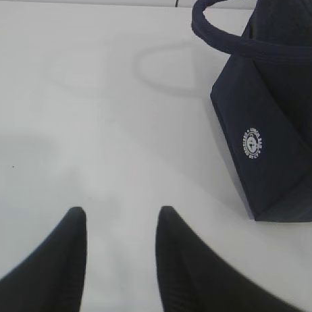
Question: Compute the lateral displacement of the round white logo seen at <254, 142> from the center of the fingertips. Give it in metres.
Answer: 0.112 metres right, more or less.

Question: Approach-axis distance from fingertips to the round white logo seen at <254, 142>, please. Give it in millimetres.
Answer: 158 millimetres along the approach axis.

